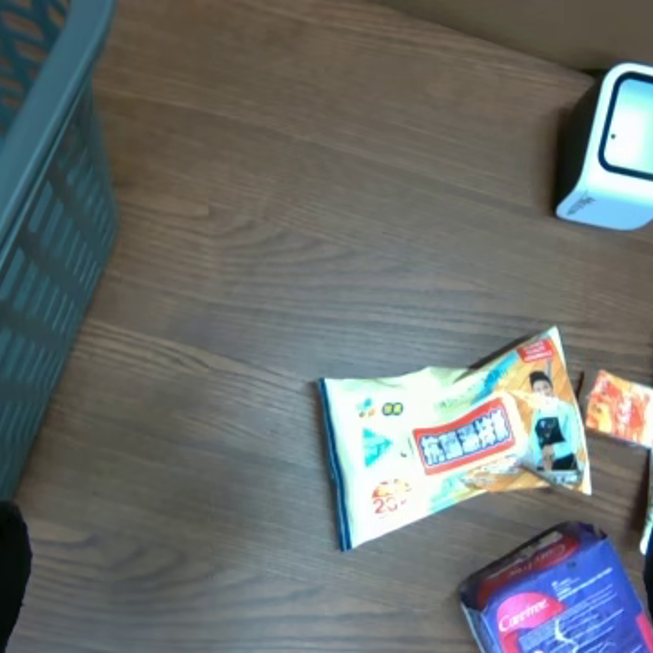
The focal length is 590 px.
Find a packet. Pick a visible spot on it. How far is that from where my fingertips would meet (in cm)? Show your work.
Where the fingertips would meet: at (321, 536), depth ≈ 9.5 cm
Packet: at (447, 434), depth ≈ 47.4 cm
Forward = object depth - fingertip depth = 47.4 - 9.5 = 37.9 cm
Right of the fingertips ≈ 9.7 cm
Down from the fingertips ≈ 5.2 cm
Distance = √(forward² + right² + down²) = √(37.9² + 9.7² + 5.2²) = 39.5 cm
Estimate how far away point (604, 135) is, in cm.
50.2
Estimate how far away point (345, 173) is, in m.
0.542
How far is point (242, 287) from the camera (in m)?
0.509
